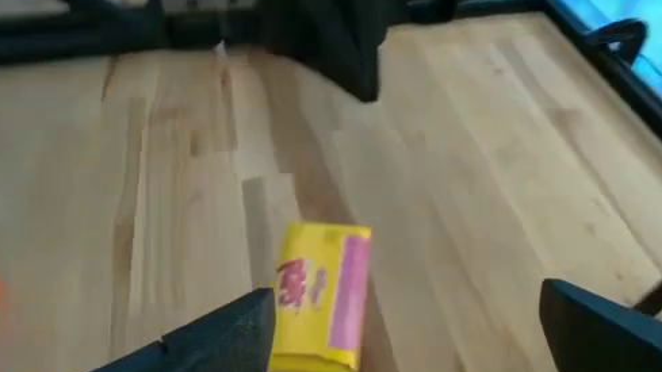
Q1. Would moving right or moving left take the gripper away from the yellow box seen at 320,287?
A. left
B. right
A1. B

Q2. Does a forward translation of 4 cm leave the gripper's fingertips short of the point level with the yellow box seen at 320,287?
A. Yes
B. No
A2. A

